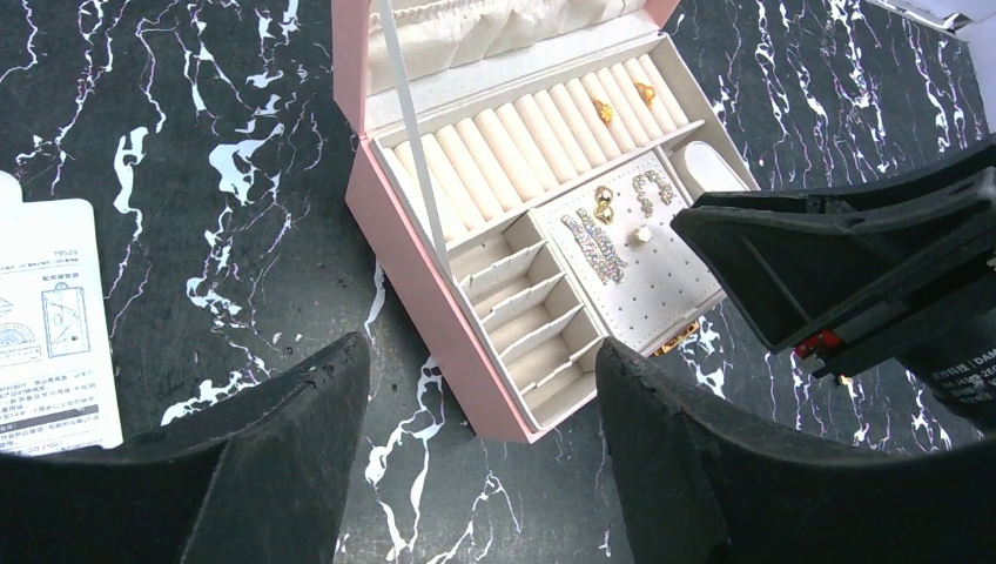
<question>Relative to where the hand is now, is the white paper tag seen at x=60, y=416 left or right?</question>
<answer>left</answer>
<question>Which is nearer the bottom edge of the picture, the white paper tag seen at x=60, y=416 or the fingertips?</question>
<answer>the white paper tag seen at x=60, y=416</answer>
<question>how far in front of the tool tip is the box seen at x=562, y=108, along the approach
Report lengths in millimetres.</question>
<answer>202</answer>
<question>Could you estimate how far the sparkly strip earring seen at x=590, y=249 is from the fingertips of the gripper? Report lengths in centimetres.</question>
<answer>15.0</answer>
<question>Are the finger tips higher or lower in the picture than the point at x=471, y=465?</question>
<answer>higher</answer>
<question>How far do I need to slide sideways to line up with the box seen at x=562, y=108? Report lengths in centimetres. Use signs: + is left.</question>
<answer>-4.7</answer>
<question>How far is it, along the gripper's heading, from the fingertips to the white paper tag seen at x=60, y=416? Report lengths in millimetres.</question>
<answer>23</answer>
